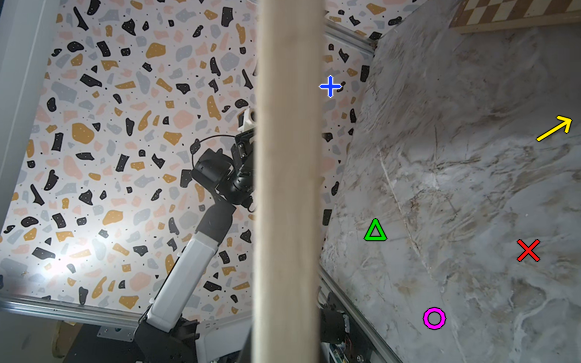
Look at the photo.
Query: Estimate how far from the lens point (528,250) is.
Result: Around 304 millimetres.
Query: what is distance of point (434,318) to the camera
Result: 395 millimetres from the camera.
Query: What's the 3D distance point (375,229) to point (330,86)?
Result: Roughly 506 millimetres in a straight line.
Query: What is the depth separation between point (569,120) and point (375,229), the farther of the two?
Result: Roughly 288 millimetres farther from the camera.
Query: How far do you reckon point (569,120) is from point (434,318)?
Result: About 297 millimetres.
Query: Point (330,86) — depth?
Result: The depth is 869 millimetres.
